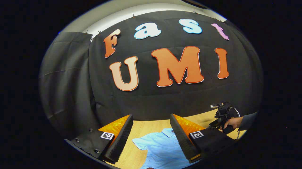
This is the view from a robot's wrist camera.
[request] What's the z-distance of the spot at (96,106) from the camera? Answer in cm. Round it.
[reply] 69
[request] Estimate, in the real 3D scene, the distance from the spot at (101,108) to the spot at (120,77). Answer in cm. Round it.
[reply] 49
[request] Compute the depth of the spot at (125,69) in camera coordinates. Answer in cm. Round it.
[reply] 64
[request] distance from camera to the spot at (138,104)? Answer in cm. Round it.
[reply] 68
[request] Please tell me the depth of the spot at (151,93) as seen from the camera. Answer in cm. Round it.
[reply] 63
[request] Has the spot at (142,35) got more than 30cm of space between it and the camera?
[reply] Yep.
